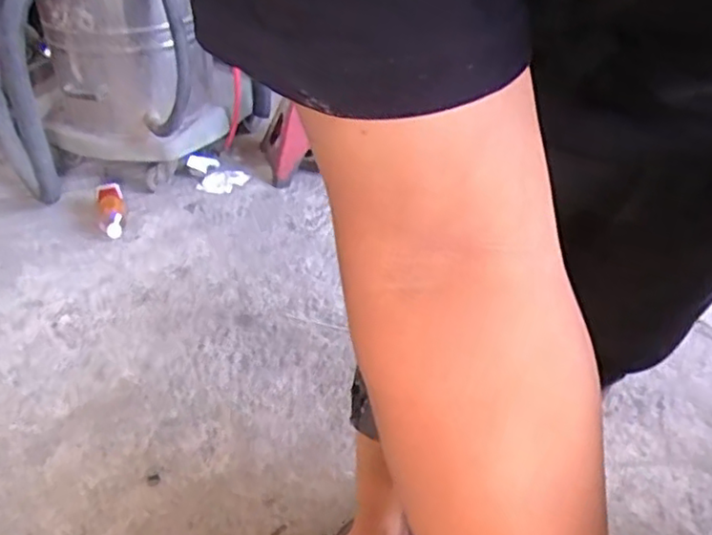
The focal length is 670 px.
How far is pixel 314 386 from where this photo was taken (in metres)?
1.233

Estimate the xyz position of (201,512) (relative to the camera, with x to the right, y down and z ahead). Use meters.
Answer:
(-0.238, 0.377, 1.029)

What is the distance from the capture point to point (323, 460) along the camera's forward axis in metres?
1.090

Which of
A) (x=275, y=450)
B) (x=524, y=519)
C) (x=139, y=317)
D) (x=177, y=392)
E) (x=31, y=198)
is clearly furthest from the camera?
(x=31, y=198)

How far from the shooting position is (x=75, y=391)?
1.227 m

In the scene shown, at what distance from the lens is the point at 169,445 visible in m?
1.130

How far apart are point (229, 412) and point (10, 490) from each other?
0.361 metres

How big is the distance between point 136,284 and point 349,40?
1370mm

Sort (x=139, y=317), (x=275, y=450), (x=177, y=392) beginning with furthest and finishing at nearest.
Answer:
(x=139, y=317) → (x=177, y=392) → (x=275, y=450)

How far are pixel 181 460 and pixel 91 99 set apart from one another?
3.429 feet

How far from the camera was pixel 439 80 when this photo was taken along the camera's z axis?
0.719 ft

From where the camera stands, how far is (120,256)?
1579 mm

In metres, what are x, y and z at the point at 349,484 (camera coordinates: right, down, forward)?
(-0.010, 0.345, 1.061)

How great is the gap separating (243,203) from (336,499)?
0.930m

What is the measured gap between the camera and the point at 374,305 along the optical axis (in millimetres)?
264

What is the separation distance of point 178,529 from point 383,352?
0.872 metres

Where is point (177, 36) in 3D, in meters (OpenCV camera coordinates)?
(-0.418, -0.539, 1.562)

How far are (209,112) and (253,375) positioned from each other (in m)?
0.910

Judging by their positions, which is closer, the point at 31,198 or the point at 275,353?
the point at 275,353

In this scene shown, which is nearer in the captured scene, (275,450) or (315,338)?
(275,450)

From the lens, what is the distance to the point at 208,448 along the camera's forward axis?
44.81 inches

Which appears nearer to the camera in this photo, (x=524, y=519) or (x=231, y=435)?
(x=524, y=519)

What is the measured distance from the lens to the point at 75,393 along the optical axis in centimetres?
122.0
